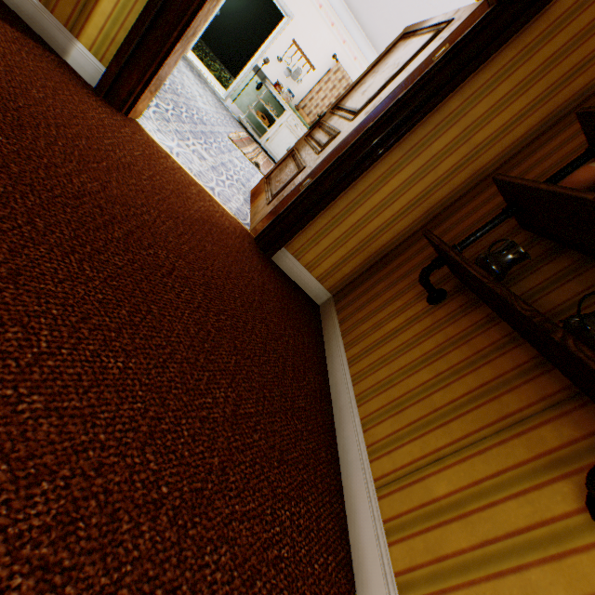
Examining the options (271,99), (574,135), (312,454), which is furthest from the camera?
(271,99)

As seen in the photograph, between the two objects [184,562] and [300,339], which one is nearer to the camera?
[184,562]

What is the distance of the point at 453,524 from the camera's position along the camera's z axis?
3.34 feet

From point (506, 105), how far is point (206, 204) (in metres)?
2.28

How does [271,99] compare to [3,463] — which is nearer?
[3,463]

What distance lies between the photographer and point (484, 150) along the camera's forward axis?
2244 mm

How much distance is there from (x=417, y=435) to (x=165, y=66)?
2.74 meters

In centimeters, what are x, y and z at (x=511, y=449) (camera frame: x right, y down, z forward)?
(75, 53, 104)

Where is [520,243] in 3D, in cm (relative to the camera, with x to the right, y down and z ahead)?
(122, -30, 164)

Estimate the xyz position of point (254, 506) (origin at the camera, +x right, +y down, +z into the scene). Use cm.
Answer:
(-14, 69, 98)

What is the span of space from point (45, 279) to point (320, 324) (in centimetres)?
193

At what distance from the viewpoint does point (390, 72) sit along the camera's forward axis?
2.40 meters

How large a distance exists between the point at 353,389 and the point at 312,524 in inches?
31.3

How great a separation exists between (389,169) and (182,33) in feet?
5.51

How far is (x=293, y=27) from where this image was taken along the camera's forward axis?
6.52 m

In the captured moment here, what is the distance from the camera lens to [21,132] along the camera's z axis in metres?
1.24

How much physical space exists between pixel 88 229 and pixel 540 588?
1.86 m

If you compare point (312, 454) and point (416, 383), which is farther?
point (416, 383)

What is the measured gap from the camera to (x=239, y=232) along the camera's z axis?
2455mm

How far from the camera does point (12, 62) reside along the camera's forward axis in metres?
1.50

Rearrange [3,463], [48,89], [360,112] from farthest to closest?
[360,112], [48,89], [3,463]

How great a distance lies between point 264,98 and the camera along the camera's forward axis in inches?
281

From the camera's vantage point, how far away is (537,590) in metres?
0.80
